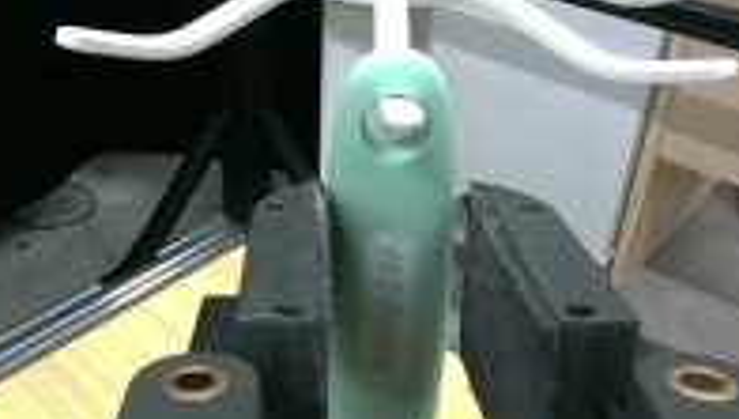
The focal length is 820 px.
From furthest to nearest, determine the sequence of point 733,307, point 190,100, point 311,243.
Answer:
point 190,100 → point 733,307 → point 311,243

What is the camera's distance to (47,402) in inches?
23.16

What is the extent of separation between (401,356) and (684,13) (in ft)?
3.398

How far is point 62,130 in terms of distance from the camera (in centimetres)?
162.3

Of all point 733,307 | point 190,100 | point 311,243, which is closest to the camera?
point 311,243

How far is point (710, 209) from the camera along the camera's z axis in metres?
1.981

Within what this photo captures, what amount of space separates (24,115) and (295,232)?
5.232ft

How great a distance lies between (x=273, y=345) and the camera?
74 millimetres

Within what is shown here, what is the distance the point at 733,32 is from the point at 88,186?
1418 millimetres

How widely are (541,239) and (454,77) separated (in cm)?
163.2

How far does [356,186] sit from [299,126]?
1685 mm

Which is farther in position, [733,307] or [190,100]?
[190,100]

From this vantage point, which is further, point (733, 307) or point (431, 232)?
point (733, 307)

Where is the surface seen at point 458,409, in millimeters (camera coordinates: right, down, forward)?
(64, 147, 610)

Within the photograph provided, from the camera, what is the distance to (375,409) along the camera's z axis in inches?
4.87

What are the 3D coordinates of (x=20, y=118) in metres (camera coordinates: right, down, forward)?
(-0.668, -0.173, 1.532)

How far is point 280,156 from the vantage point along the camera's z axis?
1.709 m

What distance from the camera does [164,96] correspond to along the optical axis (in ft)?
5.975

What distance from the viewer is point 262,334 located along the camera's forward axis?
74 millimetres

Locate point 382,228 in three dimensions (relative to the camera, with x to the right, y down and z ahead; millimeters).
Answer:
(2, 2, 103)

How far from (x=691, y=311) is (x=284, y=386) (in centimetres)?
172.0

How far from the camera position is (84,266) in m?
1.655
